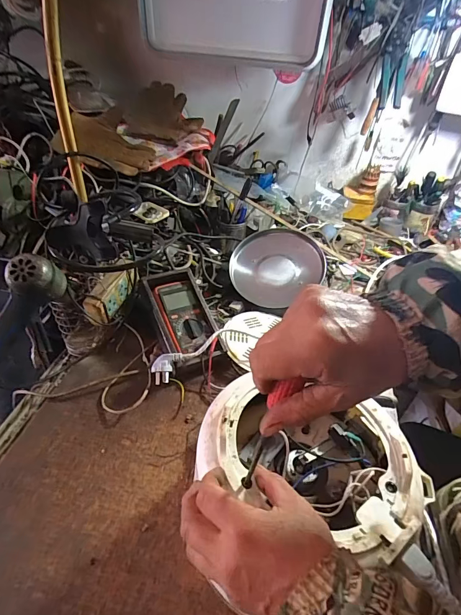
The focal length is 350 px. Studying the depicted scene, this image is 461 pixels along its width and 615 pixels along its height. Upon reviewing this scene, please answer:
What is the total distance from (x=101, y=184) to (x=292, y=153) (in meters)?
0.63

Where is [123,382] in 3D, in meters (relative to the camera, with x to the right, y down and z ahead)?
(-0.187, 0.131, 0.617)

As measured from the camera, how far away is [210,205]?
100.0 cm

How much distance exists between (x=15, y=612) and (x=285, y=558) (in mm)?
328

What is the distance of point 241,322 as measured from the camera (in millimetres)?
734

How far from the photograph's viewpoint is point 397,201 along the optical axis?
1.09 meters

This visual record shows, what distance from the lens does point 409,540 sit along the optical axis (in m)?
0.31

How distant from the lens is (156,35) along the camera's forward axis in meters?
0.97

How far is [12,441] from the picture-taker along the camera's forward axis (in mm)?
531

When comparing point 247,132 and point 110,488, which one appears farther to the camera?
point 247,132

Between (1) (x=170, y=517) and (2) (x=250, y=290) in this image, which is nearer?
(1) (x=170, y=517)

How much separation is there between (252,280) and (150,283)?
0.22 meters

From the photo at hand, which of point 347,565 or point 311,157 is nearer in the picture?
point 347,565

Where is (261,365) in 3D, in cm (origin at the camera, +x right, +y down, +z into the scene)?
(2.0, 3.8, 23.4)

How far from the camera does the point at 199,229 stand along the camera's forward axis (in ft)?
3.16

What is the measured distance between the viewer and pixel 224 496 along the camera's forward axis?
28.7 centimetres

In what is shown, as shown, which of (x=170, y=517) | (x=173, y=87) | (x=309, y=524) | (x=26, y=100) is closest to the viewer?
(x=309, y=524)

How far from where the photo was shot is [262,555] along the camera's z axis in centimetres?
25.7

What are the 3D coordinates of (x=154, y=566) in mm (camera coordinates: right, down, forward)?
(-91, 309, 425)

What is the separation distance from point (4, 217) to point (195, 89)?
0.69 metres

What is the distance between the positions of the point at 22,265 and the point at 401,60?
1016mm

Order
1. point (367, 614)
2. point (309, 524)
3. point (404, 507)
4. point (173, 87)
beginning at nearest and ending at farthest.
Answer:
point (367, 614) < point (309, 524) < point (404, 507) < point (173, 87)

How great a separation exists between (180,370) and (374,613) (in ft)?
1.51
